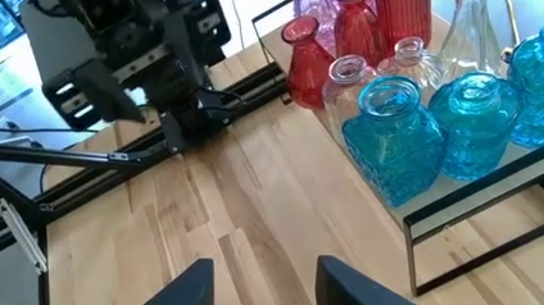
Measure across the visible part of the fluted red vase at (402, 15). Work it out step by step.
True size ≈ 6.0 cm
Edge pixels: (377, 15), (430, 15)
Apparent size = 430 − 377 = 53 px
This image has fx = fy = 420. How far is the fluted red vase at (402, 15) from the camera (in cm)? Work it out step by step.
Distance from the camera = focal length × true size ÷ apparent size = 420 × 6.0 ÷ 53 = 47.5 cm
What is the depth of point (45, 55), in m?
1.100
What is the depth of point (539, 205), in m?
0.501
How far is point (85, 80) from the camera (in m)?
0.366
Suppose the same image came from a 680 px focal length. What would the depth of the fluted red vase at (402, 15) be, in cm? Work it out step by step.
Distance from the camera = focal length × true size ÷ apparent size = 680 × 6.0 ÷ 53 = 77.0 cm
